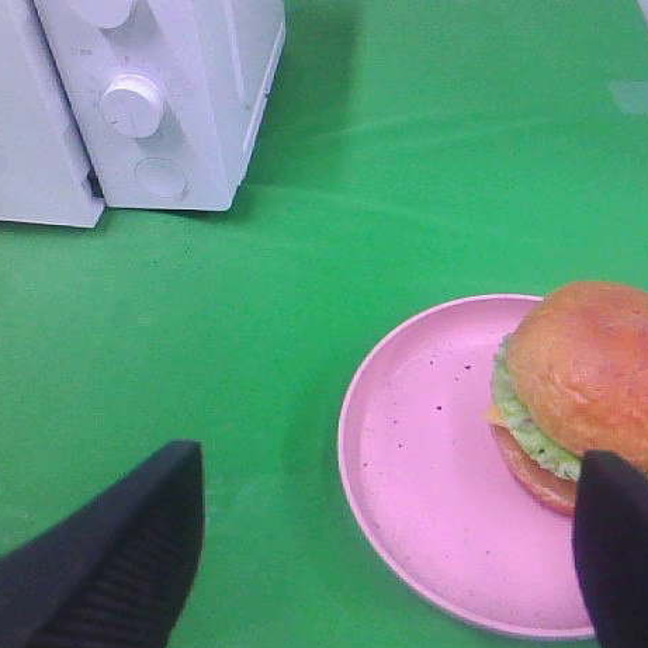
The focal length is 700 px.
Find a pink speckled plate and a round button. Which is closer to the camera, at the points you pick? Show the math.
Pink speckled plate: pixel (439, 505), depth ≈ 38.9 cm
Round button: pixel (132, 104), depth ≈ 43.9 cm
Comparison: 38.9 < 43.9
Closer: pink speckled plate
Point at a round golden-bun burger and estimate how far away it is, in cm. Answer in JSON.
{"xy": [603, 368], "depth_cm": 32.7}
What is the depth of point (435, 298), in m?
0.494
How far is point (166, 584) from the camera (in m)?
0.100
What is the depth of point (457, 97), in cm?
65.7
